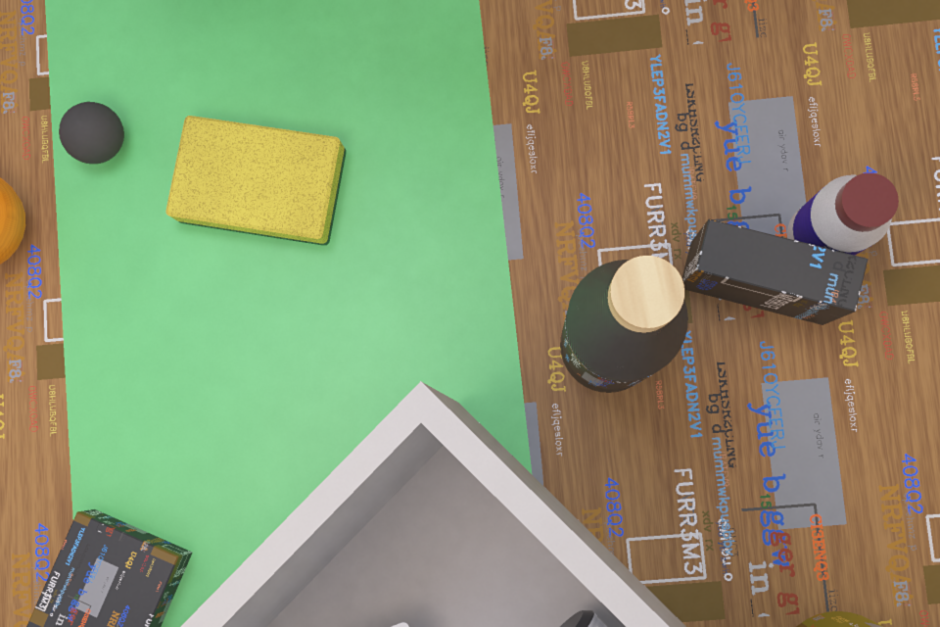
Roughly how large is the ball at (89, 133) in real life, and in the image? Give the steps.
True size ~ 3.9 cm
Edge pixels: (59, 133), (123, 133)
Apparent size = 123 - 59 = 64 px
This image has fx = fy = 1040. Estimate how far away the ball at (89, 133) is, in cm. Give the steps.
Distance = focal length * true size / apparent size = 1040 * 3.9 / 64 = 63.4 cm
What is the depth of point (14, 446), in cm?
66.9
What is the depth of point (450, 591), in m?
0.64
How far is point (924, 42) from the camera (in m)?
0.67
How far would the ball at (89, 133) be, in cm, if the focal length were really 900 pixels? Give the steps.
Distance = focal length * true size / apparent size = 900 * 3.9 / 64 = 54.8 cm
